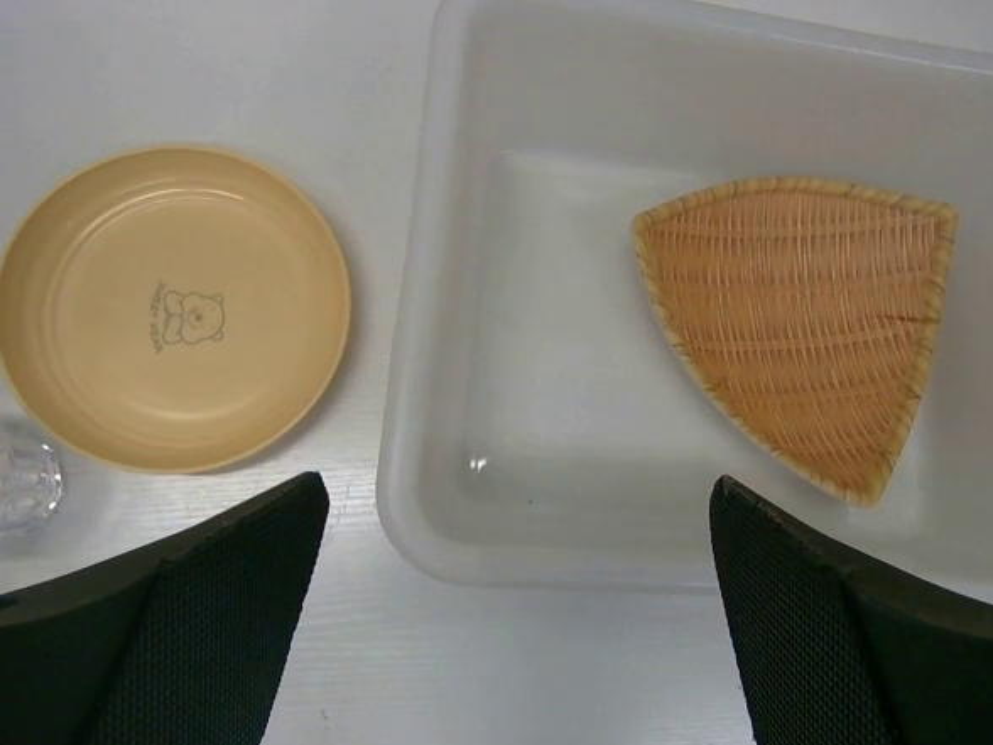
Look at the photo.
Input: Would at least one of these be false in the camera view: 'the cup is left of the gripper', 'the gripper is right of the cup'?
Output: no
Input: In the camera's view, which direction should the gripper travel to reach the cup, right or left?
Output: left
